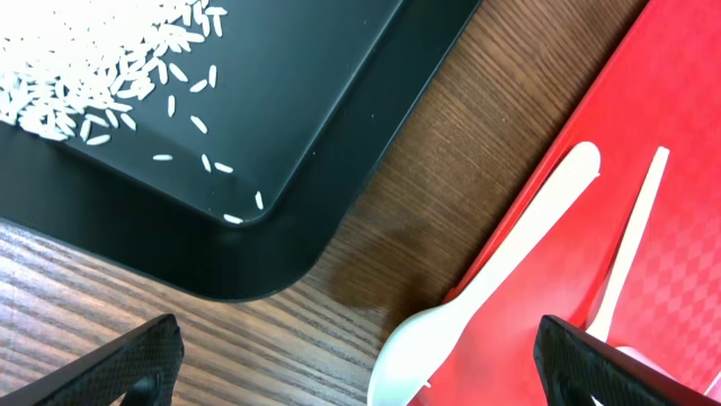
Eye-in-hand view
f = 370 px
> If the gripper moves 10 mm in the direction it points, is it still short of the black tray near (69, 197), or not?
Yes
> Quick one: is the white spoon near (419, 345) leftward of the tool tip?
No
> Lateral offset, tool tip to the red tray near (649, 107)?
150 mm right
